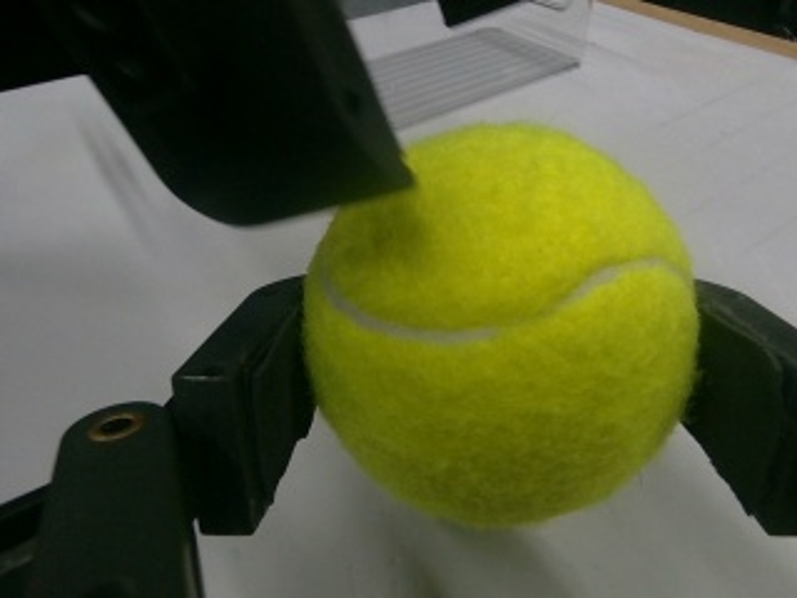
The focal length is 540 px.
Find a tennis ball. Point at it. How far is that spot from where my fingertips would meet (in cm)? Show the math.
Where the fingertips would meet: at (490, 330), depth: about 11.2 cm
Tennis ball: at (501, 330), depth: about 5.6 cm
Forward = object depth - fingertip depth = 5.6 - 11.2 = -5.6 cm
Right of the fingertips: about -0.3 cm
Down from the fingertips: about -0.3 cm
Distance = sqrt(forward^2 + right^2 + down^2) = sqrt((-5.6)^2 + (-0.3)^2 + (-0.3)^2) = 5.6 cm
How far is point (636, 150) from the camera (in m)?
0.273
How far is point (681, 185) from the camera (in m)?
0.249
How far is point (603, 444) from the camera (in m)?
0.062
